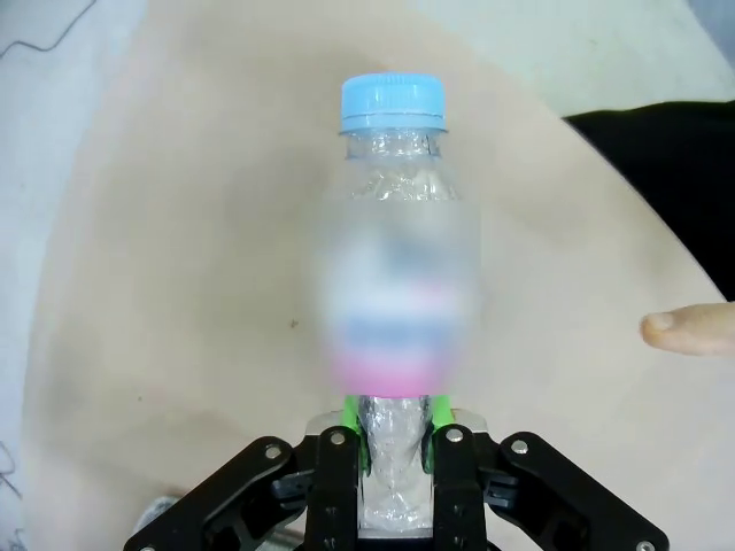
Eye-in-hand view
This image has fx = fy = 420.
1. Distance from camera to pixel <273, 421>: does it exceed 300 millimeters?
No
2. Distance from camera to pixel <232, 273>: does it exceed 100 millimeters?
Yes
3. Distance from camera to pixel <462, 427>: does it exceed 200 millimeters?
No
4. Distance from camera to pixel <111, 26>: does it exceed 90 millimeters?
Yes
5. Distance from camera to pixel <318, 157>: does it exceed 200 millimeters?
No
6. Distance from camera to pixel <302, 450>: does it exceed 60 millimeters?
Yes
